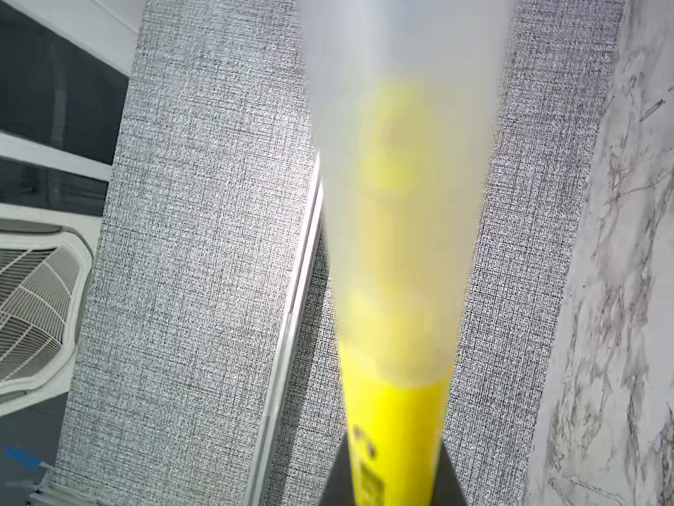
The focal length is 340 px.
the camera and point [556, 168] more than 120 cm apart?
no

